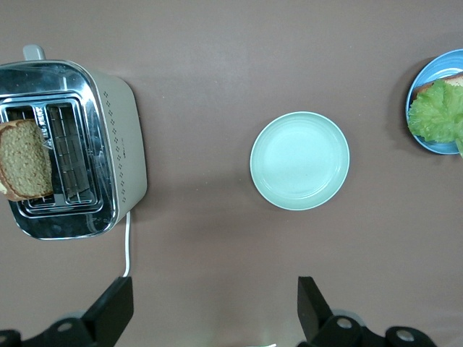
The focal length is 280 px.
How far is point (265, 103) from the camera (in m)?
0.551
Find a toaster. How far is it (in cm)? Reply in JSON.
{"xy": [82, 108], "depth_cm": 36.9}
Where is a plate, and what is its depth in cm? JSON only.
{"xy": [299, 153], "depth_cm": 56.9}
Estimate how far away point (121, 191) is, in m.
0.424
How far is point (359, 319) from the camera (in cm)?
66.0
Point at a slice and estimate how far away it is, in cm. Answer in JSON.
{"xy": [24, 159], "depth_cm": 37.0}
